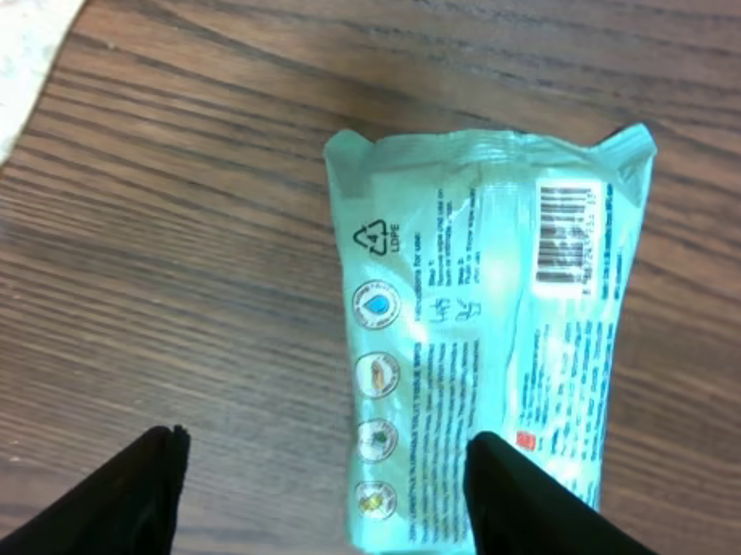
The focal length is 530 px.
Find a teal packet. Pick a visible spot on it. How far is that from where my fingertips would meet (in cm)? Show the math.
Where the fingertips would meet: at (327, 456), depth ≈ 9.5 cm
Teal packet: at (486, 299), depth ≈ 14.2 cm
Ahead = object depth - fingertip depth = 14.2 - 9.5 = 4.7 cm
Right of the fingertips ≈ 4.3 cm
Down from the fingertips ≈ -2.5 cm
Straight-line distance = √(ahead² + right² + down²) = √(4.7² + 4.3² + (-2.5)²) = 6.8 cm
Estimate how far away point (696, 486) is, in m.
0.165
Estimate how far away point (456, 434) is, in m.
0.152
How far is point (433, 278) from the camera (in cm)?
14.1
